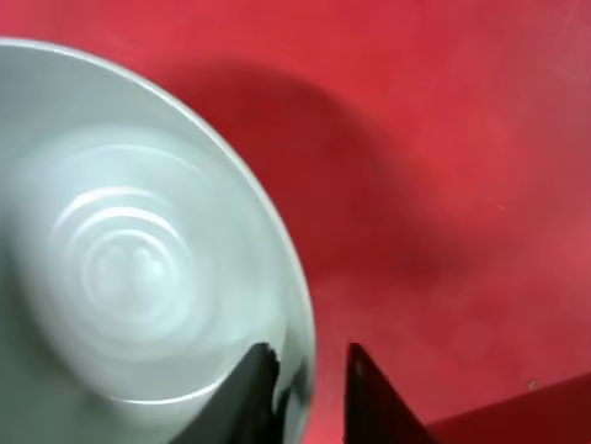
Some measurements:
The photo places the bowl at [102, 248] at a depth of 4.7 inches.
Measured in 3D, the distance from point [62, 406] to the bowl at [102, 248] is 1.9 inches.
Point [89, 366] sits 4.9 inches from the camera.
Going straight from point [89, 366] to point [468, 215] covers 4.9 inches.
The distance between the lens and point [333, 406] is 5.2 inches.
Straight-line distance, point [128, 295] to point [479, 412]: 4.6 inches.
